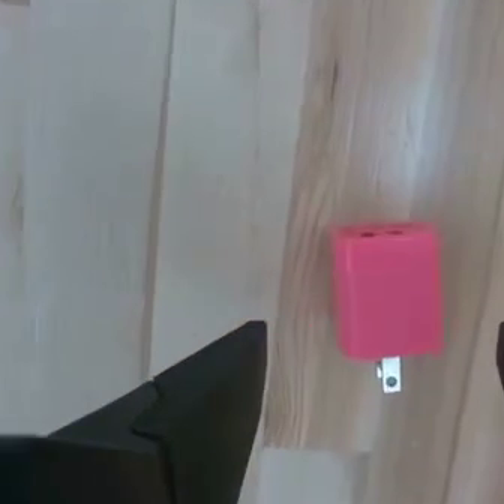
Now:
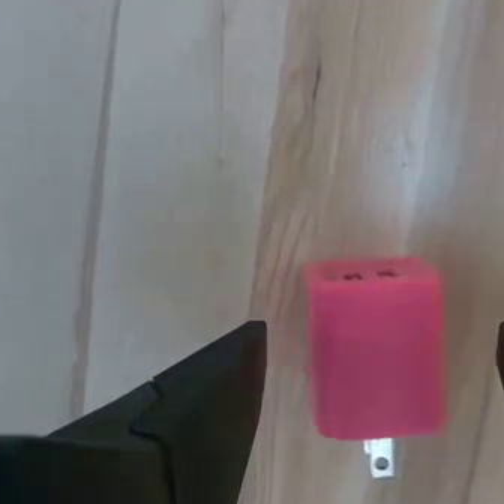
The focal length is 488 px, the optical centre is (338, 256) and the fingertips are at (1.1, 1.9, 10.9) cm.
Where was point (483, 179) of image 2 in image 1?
[471, 155]
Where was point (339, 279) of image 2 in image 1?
[357, 236]
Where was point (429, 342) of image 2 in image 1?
[430, 282]
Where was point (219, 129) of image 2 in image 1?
[256, 118]
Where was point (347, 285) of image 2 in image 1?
[363, 241]
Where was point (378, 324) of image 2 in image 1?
[390, 269]
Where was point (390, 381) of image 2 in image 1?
[400, 313]
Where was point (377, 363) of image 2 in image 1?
[389, 300]
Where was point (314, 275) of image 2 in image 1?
[336, 233]
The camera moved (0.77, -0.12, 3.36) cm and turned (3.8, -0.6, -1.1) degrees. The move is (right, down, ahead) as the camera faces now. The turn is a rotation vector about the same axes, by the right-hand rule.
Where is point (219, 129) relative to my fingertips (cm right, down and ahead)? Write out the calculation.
Match in image 1: (256, 118)
Lens distortion: small
Corrected for the turn = (256, 118) rotated by (-3.8, 0.6, 1.1) degrees = (265, 151)
Shift in x = 265 - 219 = 46 px
Pixels from centre = 265 - 338 = -73 px
Depth = (focal length * move right - pixels from centre * move ahead) / shift = (488 * 0.77 - (-73) * 3.36) / 46 = (375.76 - (-245.28)) / 46 = 621.04 / 46 = 13.5 cm
Right of the camera = (x - centre x) * depth / focal length = (219 - 338) * 13.5 / 488 = -3.3 cm
Down from the camera = (y - centre y) * depth / focal length = (129 - 256) * 13.5 / 488 = -3.5 cm
From the fingertips = (right, down, depth) - fingertips = (-3.3, -3.5, 13.5) - (1.1, 1.9, 10.9) = (-4.4, -5.4, 2.6) cm
Would the fingertips close on that exact spot? no
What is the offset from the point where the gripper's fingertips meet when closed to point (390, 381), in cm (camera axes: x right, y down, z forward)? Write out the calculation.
Match in image 1: (400, 313)
Lens distortion: small
Corrected for the turn = (400, 313) rotated by (-3.8, 0.6, 1.1) degrees = (404, 347)
Shift in y = 347 - 381 = -34 px
Pixels from centre = 347 - 256 = 91 px
Depth = (focal length * move down - pixels from centre * move ahead) / shift = (488 * (-0.12) - 91 * 3.36) / (-34) = (-58.56 - 305.76) / (-34) = -364.32 / (-34) = 10.7 cm
Right of the camera = (x - centre x) * depth / focal length = (390 - 338) * 10.7 / 488 = 1.1 cm
Down from the camera = (y - centre y) * depth / focal length = (381 - 256) * 10.7 / 488 = 2.7 cm
From the fingertips = (right, down, depth) - fingertips = (1.1, 2.7, 10.7) - (1.1, 1.9, 10.9) = (0.0, 0.8, -0.2) cm
Would the fingertips close on that exact spot? yes
